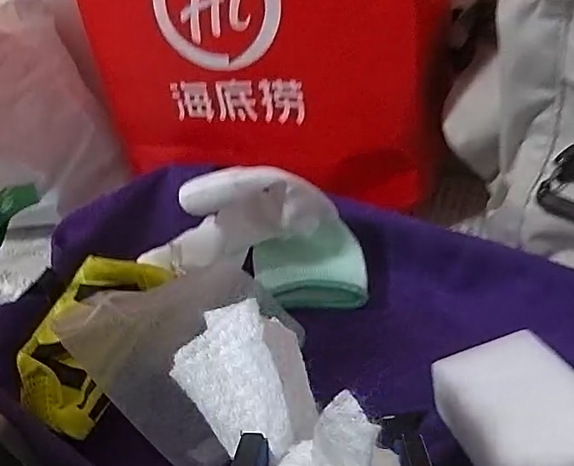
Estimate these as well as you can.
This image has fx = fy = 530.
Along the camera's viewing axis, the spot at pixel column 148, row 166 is 39.8 cm out.
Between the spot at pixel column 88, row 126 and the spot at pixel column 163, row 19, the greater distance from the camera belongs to the spot at pixel column 88, row 126.
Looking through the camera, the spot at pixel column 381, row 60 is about 27.2 cm away.
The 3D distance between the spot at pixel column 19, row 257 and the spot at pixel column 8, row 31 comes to 17.9 cm.
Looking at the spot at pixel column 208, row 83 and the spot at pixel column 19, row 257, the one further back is the spot at pixel column 19, row 257.
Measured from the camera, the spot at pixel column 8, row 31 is 33.6 cm away.
